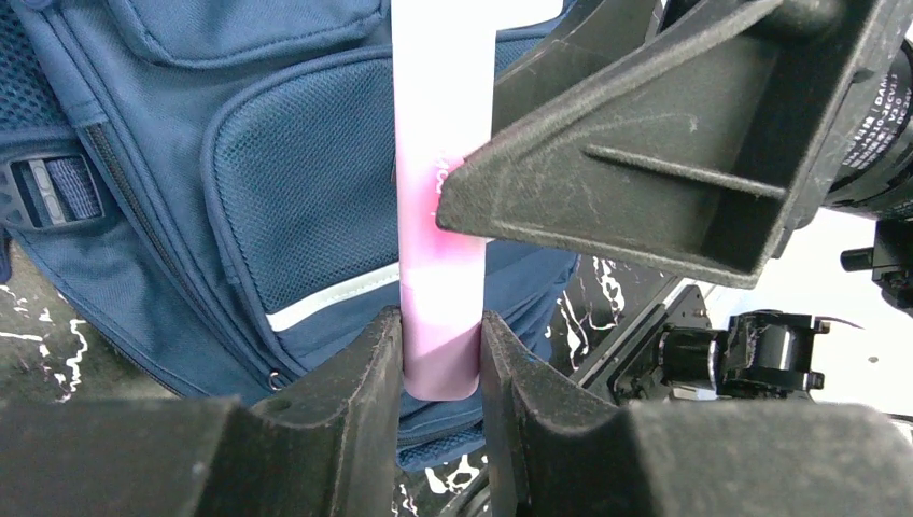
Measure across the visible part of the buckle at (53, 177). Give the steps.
True span ≈ 3.2 cm
Edge pixels: (51, 148), (57, 230)
Span in pixels = √((57 - 51)² + (230 - 148)²) = 82 px
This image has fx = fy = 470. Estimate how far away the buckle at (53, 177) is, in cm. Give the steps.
Distance = focal length × true span / span in pixels = 470 × 3.2 / 82 = 18.3 cm
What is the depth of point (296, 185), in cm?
20.4
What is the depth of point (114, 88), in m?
0.169
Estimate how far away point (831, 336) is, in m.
0.377
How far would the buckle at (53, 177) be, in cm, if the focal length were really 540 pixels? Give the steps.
Distance = focal length × true span / span in pixels = 540 × 3.2 / 82 = 21.1 cm
